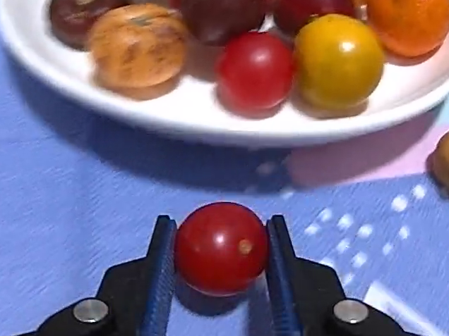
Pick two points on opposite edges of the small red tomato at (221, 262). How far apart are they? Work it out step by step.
Actual size ≈ 2.6 cm
Endpoints: (221, 202), (221, 296)
Apparent size = 296 − 202 = 94 px
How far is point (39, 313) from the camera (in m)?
0.123
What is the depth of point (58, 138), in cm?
17.4
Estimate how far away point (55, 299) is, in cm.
12.7
